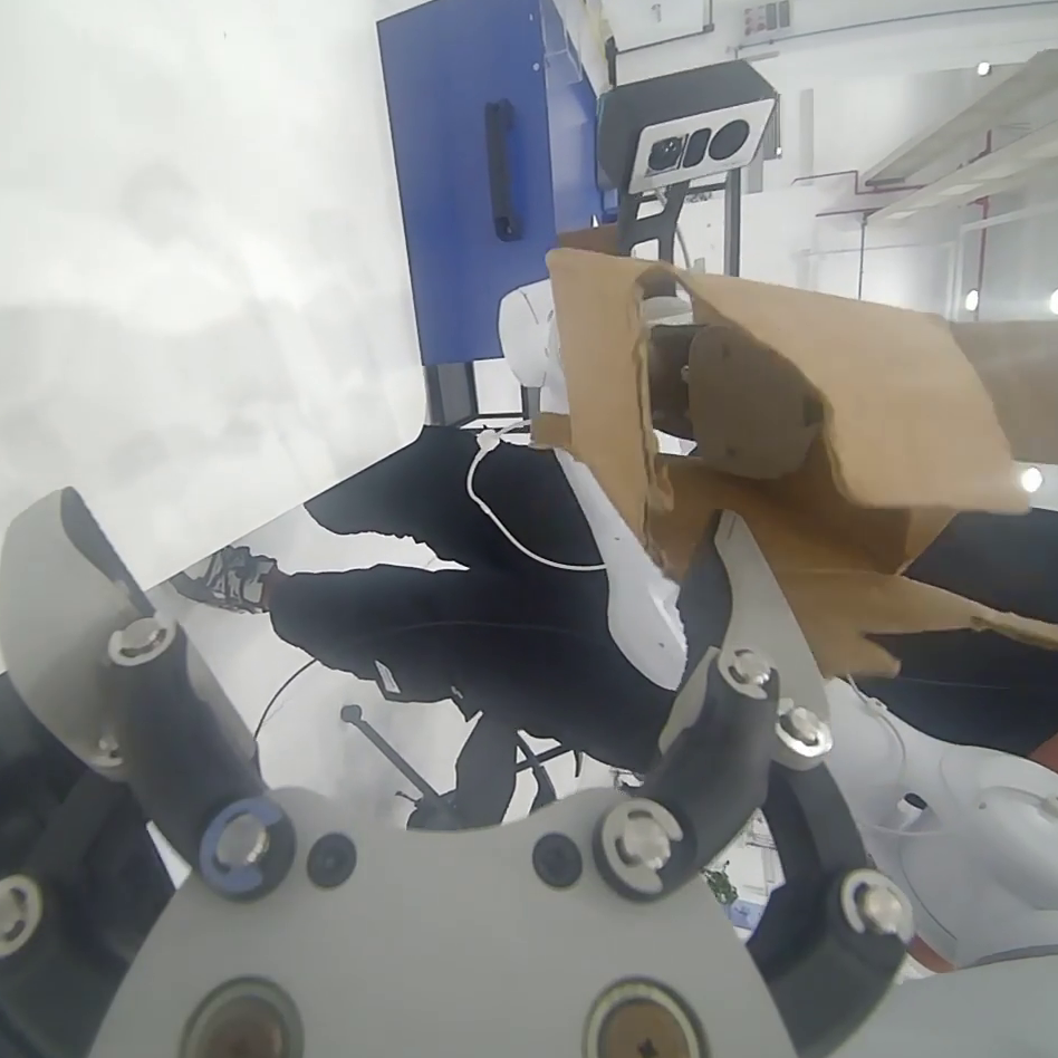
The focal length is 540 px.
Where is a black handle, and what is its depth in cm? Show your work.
Pixel: (497, 112)
Edges: (497, 101), (508, 241)
Span in pixels = √((508 − 497)² + (241 − 101)²) = 140 px
Actual span ≈ 14.5 cm
Distance from the camera = focal length × actual span ÷ span in pixels = 540 × 14.5 ÷ 140 = 55.9 cm
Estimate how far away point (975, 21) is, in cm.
378.0
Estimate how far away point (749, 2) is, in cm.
448.3
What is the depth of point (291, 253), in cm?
42.3
